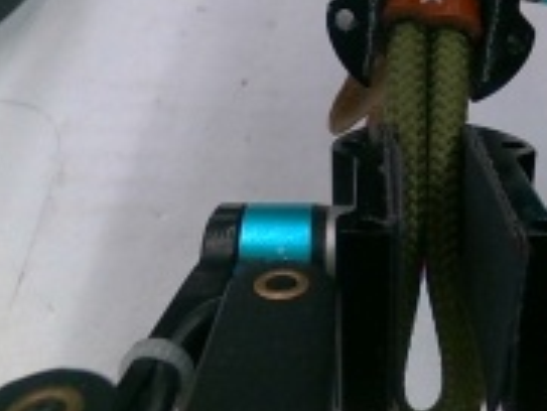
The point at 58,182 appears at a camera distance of 26 centimeters.
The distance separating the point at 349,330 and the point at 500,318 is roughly 2 centimeters.
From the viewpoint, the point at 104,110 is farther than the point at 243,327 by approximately 21 centimeters.
